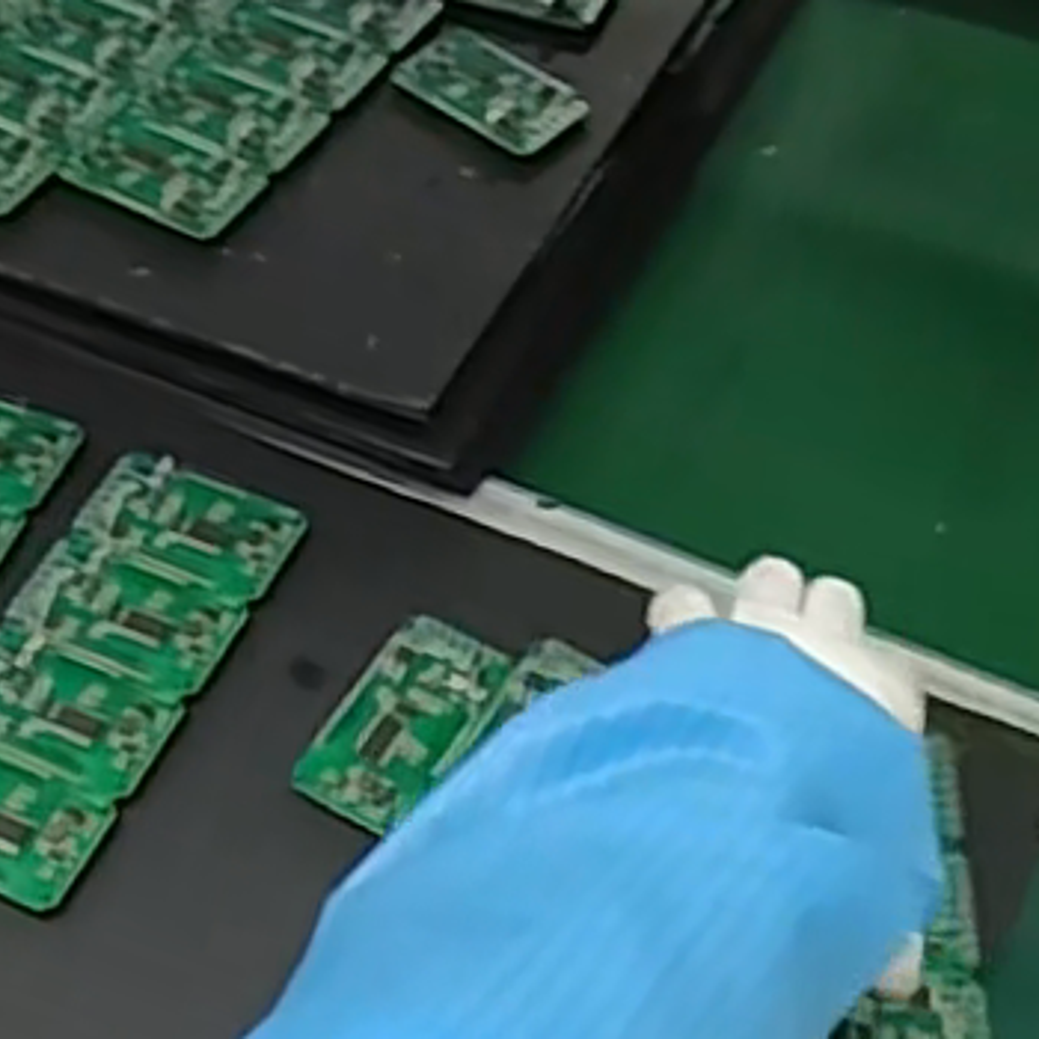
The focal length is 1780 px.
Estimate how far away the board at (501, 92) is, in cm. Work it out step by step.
Edge pixels: (416, 50), (564, 133)
Real size ≈ 6.6 cm
Size in pixels = √((564 - 416)² + (133 - 50)²) = 170 px
Depth = focal length · real size / size in pixels = 1780 · 6.6 / 170 = 69.1 cm
